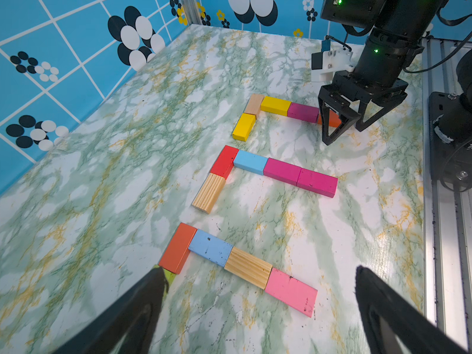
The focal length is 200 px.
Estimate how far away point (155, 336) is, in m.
0.248
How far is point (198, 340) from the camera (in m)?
0.241
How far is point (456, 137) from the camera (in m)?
0.325
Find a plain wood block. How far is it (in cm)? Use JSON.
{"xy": [245, 266], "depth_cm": 26.6}
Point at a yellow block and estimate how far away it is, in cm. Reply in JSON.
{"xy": [245, 124], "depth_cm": 40.2}
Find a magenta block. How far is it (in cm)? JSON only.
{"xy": [316, 182], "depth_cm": 32.0}
